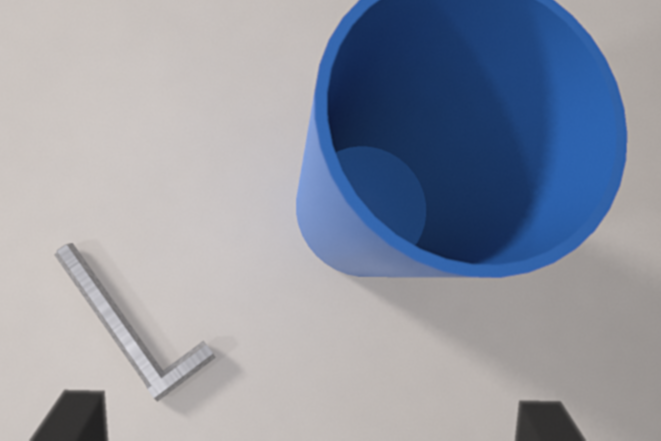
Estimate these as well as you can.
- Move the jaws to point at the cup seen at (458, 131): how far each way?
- right 5 cm; up 3 cm
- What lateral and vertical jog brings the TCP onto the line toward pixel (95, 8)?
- left 9 cm; up 7 cm
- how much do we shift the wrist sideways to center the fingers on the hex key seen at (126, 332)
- left 7 cm
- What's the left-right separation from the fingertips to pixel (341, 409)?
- right 1 cm
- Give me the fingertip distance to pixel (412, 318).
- 16 cm
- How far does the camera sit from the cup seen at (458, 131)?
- 23 cm
